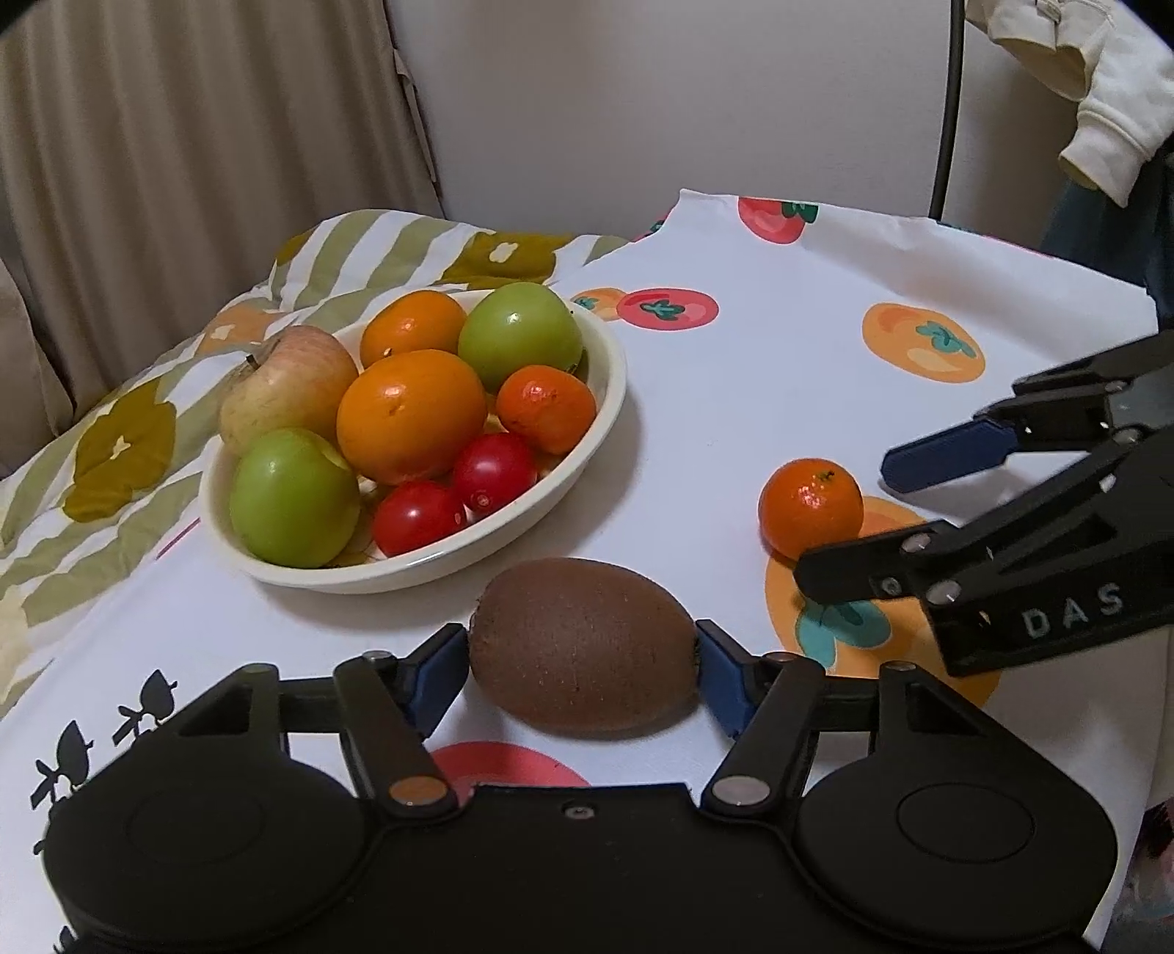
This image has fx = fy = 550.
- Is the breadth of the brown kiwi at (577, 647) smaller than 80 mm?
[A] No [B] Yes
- [B]
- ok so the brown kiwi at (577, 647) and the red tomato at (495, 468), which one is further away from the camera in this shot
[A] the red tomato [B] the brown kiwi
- [A]
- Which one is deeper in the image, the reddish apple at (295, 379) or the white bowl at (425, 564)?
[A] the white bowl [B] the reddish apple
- [B]
